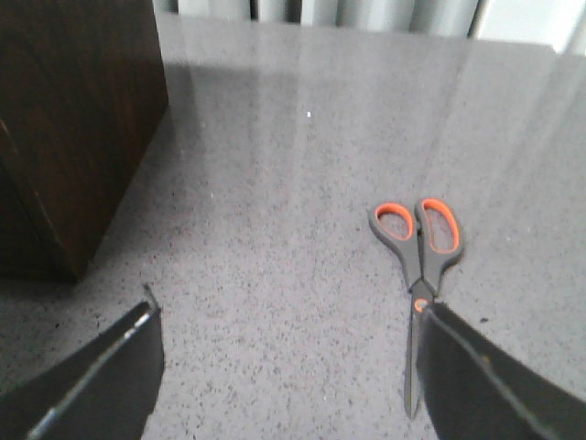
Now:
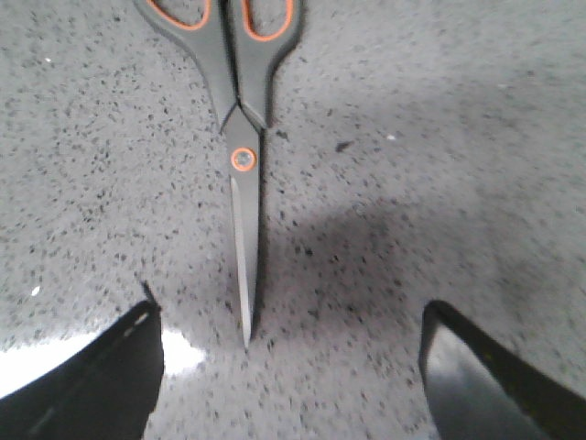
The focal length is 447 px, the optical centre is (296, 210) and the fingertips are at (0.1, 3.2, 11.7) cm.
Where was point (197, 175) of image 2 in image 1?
[389, 311]
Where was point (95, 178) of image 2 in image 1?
[330, 296]
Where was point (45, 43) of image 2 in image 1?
[318, 231]
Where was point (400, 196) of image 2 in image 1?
[525, 360]
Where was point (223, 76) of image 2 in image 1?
[415, 263]
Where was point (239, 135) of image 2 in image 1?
[421, 292]
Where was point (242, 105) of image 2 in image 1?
[424, 280]
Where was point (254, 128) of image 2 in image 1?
[430, 292]
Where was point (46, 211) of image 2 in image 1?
[299, 305]
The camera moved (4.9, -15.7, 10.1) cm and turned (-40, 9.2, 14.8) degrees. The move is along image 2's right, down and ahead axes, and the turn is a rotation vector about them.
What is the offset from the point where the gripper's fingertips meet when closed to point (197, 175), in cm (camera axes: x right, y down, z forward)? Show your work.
Match in image 1: (389, 311)
Lens distortion: small
Without the rotation = (389, 311) rotated by (40, -9.2, -14.8) degrees = (300, -37)
Shift in y = -37 − 175 = -212 px
Pixels from centre = -37 − 210 = -247 px
Depth = (focal length × move down − pixels from centre × move ahead) / shift = (447 × (-15.7) − (-247) × 10.1) / (-212) = (-7017.9 − (-2494.7)) / (-212) = -4523.2 / (-212) = 21.3 cm
Right of the camera = (x − centre x) × depth / focal length = (197 − 296) × 21.3 / 447 = -4.7 cm
Down from the camera = (y − centre y) × depth / focal length = (175 − 210) × 21.3 / 447 = -1.7 cm
Offset = (right, down, depth) − fingertips = (-4.7, -1.7, 21.3) − (0.1, 3.2, 11.7) = (-4.8, -4.9, 9.6) cm
Would closing now pinch that exact spot? no
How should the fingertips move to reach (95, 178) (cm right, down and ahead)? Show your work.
Match in image 1: (330, 296)
Lens distortion: small
Without the rotation = (330, 296) rotated by (40, -9.2, -14.8) degrees = (233, -39)
Shift in y = -39 − 178 = -217 px
Pixels from centre = -39 − 210 = -249 px
Depth = (focal length × move down − pixels from centre × move ahead) / shift = (447 × (-15.7) − (-249) × 10.1) / (-217) = (-7017.9 − (-2514.9)) / (-217) = -4503 / (-217) = 20.8 cm
Right of the camera = (x − centre x) × depth / focal length = (95 − 296) × 20.8 / 447 = -9.4 cm
Down from the camera = (y − centre y) × depth / focal length = (178 − 210) × 20.8 / 447 = -1.5 cm
Offset = (right, down, depth) − fingertips = (-9.4, -1.5, 20.8) − (0.1, 3.2, 11.7) = (-9.5, -4.7, 9.1) cm
Would closing now pinch that exact spot? no
